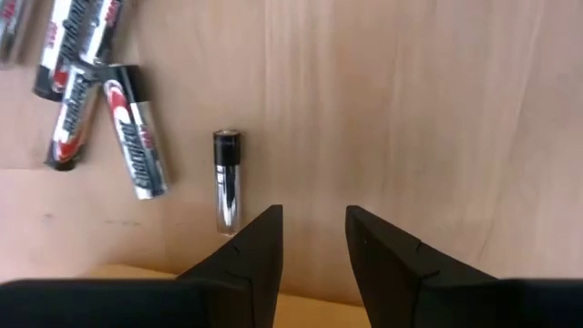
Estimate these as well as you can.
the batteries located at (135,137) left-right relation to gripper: left
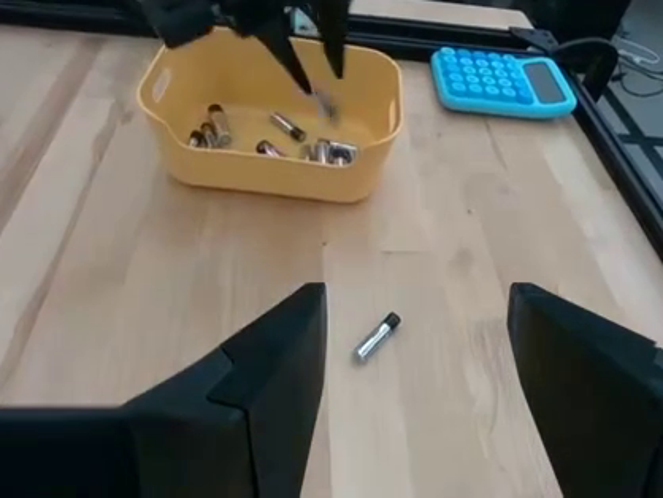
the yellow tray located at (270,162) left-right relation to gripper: left
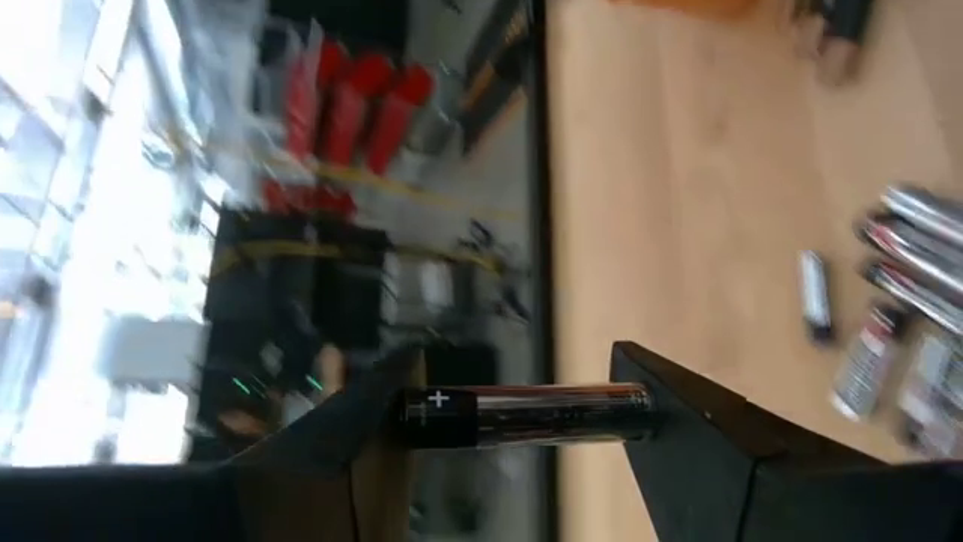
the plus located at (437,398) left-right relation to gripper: left
